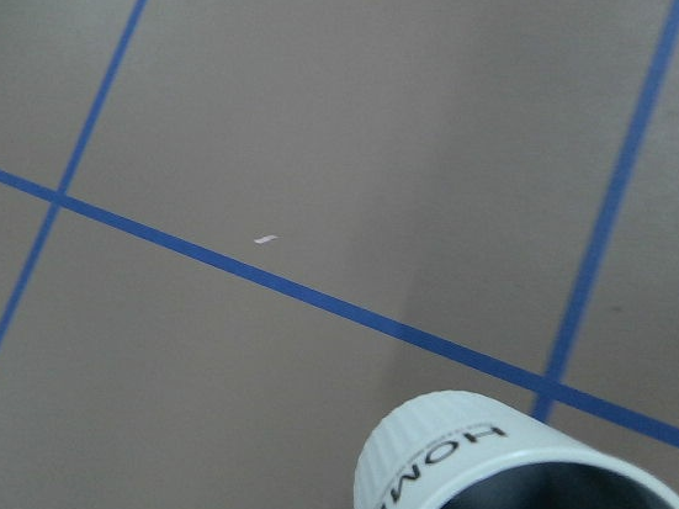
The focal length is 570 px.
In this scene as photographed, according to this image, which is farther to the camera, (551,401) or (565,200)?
(565,200)

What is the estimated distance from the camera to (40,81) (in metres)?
0.49

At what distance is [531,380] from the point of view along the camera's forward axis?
33.4 cm

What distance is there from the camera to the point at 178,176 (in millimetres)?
431

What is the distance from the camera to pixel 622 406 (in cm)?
32.0

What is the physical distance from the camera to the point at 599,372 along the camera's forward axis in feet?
1.07

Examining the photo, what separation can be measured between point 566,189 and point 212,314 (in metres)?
0.25

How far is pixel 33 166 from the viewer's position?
18.54 inches

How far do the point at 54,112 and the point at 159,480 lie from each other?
0.31 meters

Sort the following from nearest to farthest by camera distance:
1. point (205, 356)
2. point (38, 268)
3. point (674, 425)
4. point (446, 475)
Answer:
point (446, 475)
point (674, 425)
point (205, 356)
point (38, 268)

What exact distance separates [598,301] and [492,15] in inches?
8.05

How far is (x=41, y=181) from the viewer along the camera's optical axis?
465 millimetres

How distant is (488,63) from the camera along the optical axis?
0.39 meters

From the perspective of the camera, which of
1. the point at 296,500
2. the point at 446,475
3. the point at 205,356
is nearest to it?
the point at 446,475

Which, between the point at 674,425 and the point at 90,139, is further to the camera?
the point at 90,139

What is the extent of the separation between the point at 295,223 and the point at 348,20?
157 millimetres

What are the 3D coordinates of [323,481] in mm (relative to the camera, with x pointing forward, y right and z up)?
(353, -10, -142)

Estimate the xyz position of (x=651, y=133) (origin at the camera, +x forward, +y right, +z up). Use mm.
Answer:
(350, 188, 73)

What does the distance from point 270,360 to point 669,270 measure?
0.813 ft

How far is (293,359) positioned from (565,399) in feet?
0.55

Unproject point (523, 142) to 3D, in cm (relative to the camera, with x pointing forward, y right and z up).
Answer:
(36.9, 11.7, 7.2)

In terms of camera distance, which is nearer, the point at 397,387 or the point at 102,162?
the point at 397,387

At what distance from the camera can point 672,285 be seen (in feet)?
1.08
